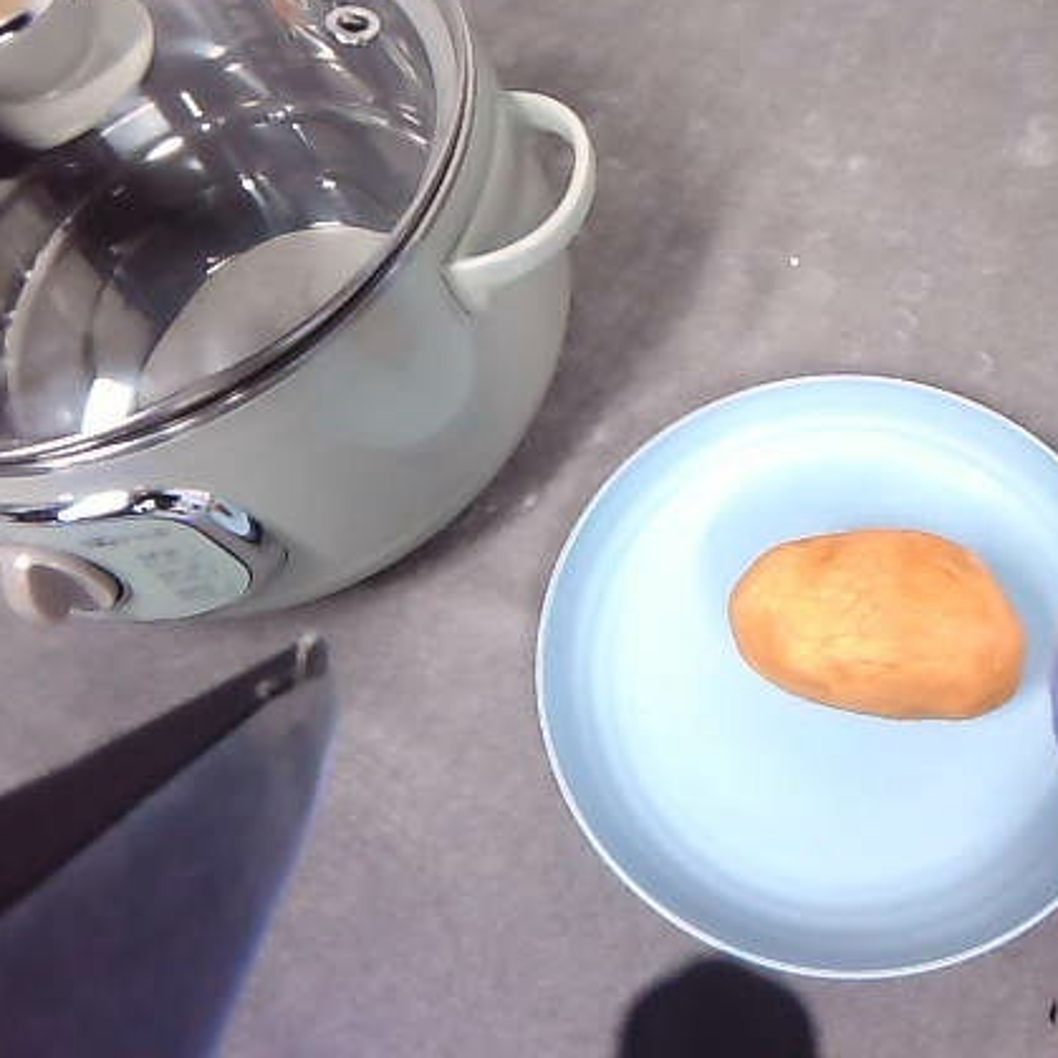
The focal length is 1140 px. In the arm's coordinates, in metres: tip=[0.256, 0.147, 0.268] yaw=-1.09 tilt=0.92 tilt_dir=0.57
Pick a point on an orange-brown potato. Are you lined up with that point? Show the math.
Orange-brown potato: at (885, 622)
Where the gripper would land if lowered vertically: (783, 955)
Error right in the picture ≈ 0.035 m
Error up in the picture ≈ 0.082 m
Picture right, in the arm's axes = (cos(yaw), sin(yaw)) = (cos(-1.09), sin(-1.09)) = (0.462, -0.887)
Picture up, in the arm's axes = (-sin(yaw), cos(yaw)) = (0.887, 0.462)
Move = error right × picture right + error up × picture up = 0.035 × (0.462, -0.887) + 0.082 × (0.887, 0.462) = (0.089, 0.007) m
Goal = tip + move = (0.256, 0.147) + (0.089, 0.007) = (0.345, 0.154) m
Length of the move = √(0.089² + 0.007²) = 0.089 m
Lined up (within 0.02 m)? 0.089 ≥ 0.02, so no
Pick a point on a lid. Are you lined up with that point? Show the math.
Lid: at (220, 198)
Where the gripper would land if lowered vertically: (783, 955)
Error right in the picture ≈ -0.220 m
Error up in the picture ≈ 0.285 m
Picture right, in the arm's axes = (cos(yaw), sin(yaw)) = (cos(-1.09), sin(-1.09)) = (0.462, -0.887)
Picture up, in the arm's axes = (-sin(yaw), cos(yaw)) = (0.887, 0.462)
Move = error right × picture right + error up × picture up = -0.220 × (0.462, -0.887) + 0.285 × (0.887, 0.462) = (0.151, 0.327) m
Goal = tip + move = (0.256, 0.147) + (0.151, 0.327) = (0.407, 0.474) m
Length of the move = √(0.151² + 0.327²) = 0.360 m
Lined up (within 0.02 m)? 0.360 ≥ 0.02, so no
